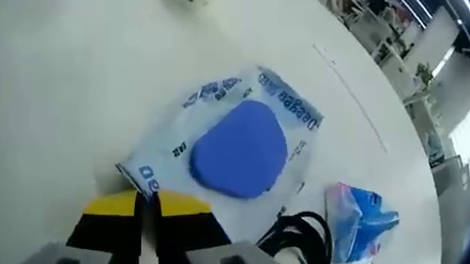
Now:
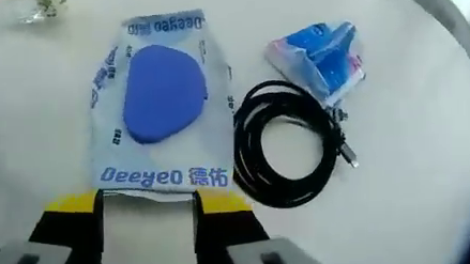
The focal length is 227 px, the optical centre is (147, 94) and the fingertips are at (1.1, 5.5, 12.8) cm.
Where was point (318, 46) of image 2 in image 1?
[367, 216]
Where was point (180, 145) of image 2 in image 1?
[220, 207]
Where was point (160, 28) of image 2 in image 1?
[283, 99]
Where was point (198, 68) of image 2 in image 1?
[283, 161]
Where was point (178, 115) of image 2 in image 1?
[238, 183]
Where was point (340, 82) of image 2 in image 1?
[355, 258]
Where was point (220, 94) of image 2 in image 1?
[279, 198]
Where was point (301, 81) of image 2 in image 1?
[334, 234]
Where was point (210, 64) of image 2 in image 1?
[293, 167]
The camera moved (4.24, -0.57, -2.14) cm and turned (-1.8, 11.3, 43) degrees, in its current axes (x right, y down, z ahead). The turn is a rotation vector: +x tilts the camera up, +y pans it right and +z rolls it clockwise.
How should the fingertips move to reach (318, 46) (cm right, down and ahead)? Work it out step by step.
Match in image 1: (367, 216)
Lens distortion: too large to triangulate
Estimated depth ≈ 21.5 cm
Right of the camera ≈ 21.0 cm
Down from the camera ≈ -5.9 cm
From the fingertips = (right, down, depth) − fingertips = (21.0, -5.9, 21.5) − (1.1, 5.5, 12.8) = (19.9, -11.4, 8.7) cm
Between the fingers? no
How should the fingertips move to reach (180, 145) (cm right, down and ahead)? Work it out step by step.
Match in image 1: (220, 207)
Lens distortion: too large to triangulate
Estimated depth ≈ 17.4 cm
Right of the camera = (x − centre x) × depth ÷ focal length = (180 − 147) × 17.4 ÷ 227 = 2.5 cm
Down from the camera = (y − centre y) × depth ÷ focal length = (145 − 94) × 17.4 ÷ 227 = 3.9 cm
From the fingertips = (right, down, depth) − fingertips = (2.5, 3.9, 17.4) − (1.1, 5.5, 12.8) = (1.4, -1.6, 4.6) cm
Between the fingers? no
